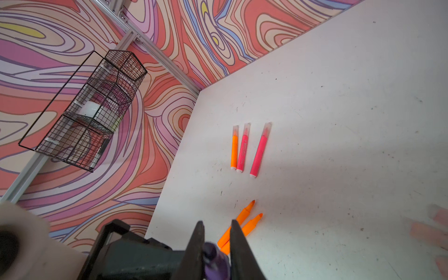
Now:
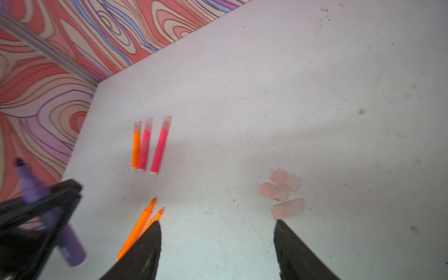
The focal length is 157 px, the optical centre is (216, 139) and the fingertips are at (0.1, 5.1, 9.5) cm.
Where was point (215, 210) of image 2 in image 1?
[330, 233]
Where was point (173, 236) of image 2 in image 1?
[274, 243]
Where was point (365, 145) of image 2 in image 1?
out of view
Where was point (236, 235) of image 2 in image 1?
[364, 273]
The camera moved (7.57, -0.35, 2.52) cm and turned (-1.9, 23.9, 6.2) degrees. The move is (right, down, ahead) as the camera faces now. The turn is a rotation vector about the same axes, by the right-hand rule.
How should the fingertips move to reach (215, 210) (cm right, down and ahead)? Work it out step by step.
Same point in image 1: (330, 233)
Lens distortion: small
Without the rotation = (330, 233) rotated by (1.9, -23.9, -6.2) degrees = (256, 203)
Parallax in x = 256 - 215 = 41 px
Pixels from centre = 256 - 216 = 40 px
Depth = (focal length · move right - pixels from centre · move ahead) / parallax = (157 · 7.57 - 40 · 2.52) / 41 = (1188.49 - 100.8) / 41 = 1087.69 / 41 = 26.5 cm
Right of the camera ≈ -0.2 cm
Down from the camera ≈ 11.2 cm
From the fingertips = (right, down, depth) - fingertips = (-0.2, 11.2, 26.5) - (0.1, 5.1, 9.5) = (-0.3, 6.1, 17.0) cm
Between the fingers? no
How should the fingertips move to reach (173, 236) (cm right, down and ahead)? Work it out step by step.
Same point in image 1: (274, 243)
Lens distortion: small
Without the rotation = (274, 243) rotated by (1.9, -23.9, -6.2) degrees = (215, 226)
Parallax in x = 215 - 173 = 42 px
Pixels from centre = 215 - 216 = -1 px
Depth = (focal length · move right - pixels from centre · move ahead) / parallax = (157 · 7.57 - (-1) · 2.52) / 42 = (1188.49 - (-2.52)) / 42 = 1191.01 / 42 = 28.4 cm
Right of the camera ≈ -7.8 cm
Down from the camera ≈ 16.4 cm
From the fingertips = (right, down, depth) - fingertips = (-7.8, 16.4, 28.4) - (0.1, 5.1, 9.5) = (-7.9, 11.3, 18.9) cm
Between the fingers? no
